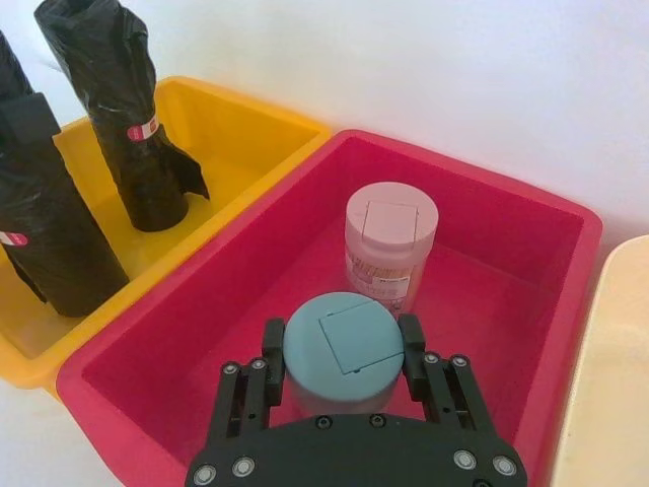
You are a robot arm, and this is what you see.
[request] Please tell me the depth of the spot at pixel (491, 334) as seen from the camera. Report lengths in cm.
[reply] 25.3 cm
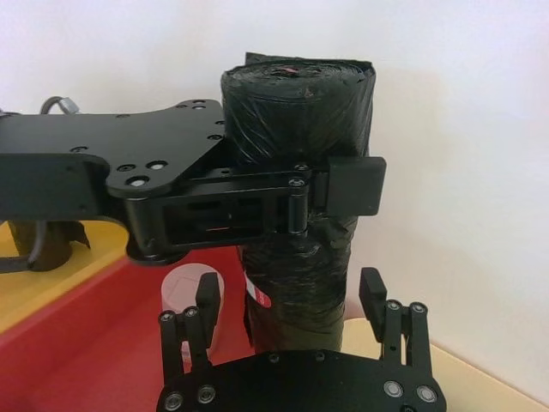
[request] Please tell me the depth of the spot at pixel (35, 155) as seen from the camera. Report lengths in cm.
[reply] 9.9 cm
